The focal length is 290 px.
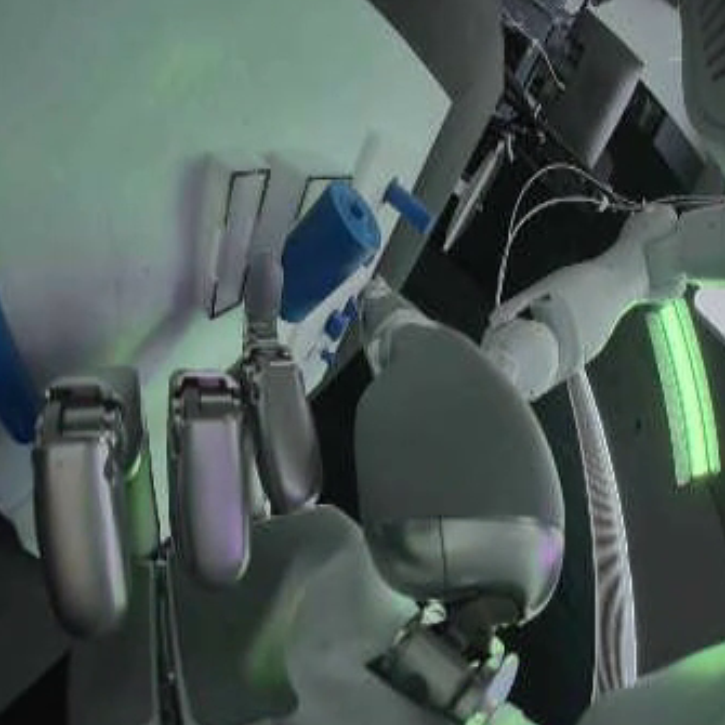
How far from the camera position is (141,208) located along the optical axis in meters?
0.064

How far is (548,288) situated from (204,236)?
0.394m

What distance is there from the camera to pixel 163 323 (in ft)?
0.320

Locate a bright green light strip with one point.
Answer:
[680,390]

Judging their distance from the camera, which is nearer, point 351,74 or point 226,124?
point 226,124

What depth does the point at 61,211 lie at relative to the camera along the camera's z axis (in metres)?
0.042

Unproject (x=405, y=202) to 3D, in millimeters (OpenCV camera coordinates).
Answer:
(35, -97, 208)

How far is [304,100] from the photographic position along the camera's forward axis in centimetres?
9.3

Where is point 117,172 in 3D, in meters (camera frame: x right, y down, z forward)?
(-0.062, -0.040, 0.051)

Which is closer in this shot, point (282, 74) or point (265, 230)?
point (282, 74)

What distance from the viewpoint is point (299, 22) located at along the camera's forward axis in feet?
0.225

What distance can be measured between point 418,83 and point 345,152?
0.080m

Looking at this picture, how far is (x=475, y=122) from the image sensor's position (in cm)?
39.0

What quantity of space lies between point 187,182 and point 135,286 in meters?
0.034

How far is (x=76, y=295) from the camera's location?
57 mm

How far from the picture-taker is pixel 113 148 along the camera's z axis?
46 mm

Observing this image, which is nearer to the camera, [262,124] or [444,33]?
[262,124]
